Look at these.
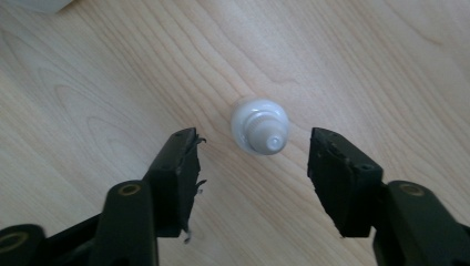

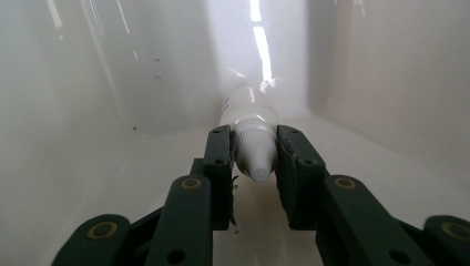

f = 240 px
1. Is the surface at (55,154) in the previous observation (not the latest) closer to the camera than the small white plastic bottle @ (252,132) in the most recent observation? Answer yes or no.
no
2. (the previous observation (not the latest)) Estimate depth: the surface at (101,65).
0.16 m
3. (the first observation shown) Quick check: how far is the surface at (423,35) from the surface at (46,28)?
0.26 m
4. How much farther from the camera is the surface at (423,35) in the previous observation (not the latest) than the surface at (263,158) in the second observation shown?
0.07 m
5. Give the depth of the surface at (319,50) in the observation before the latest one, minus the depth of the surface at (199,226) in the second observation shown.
0.11 m
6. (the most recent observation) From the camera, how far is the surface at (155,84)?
0.16 m
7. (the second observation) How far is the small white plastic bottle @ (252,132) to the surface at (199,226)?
0.06 m
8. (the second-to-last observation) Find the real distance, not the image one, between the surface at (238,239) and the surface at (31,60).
0.20 m
